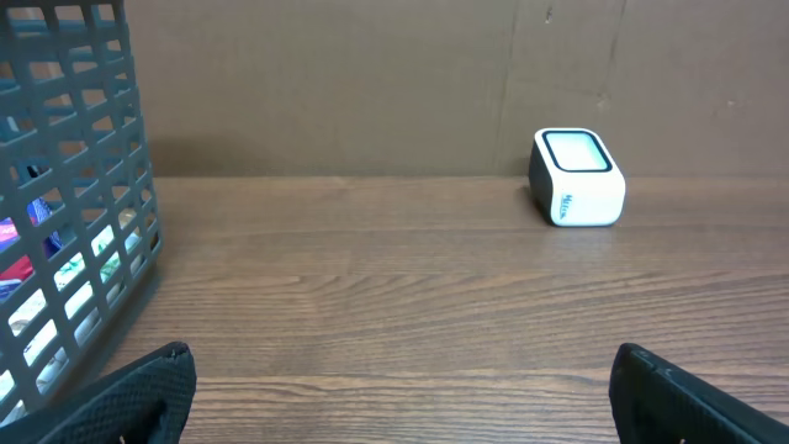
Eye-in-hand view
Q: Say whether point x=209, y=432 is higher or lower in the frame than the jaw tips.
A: lower
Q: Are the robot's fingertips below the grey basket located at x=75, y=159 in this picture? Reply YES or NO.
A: YES
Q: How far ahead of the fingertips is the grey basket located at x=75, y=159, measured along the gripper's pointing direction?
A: 18.6 cm
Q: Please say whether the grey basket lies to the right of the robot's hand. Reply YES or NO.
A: NO
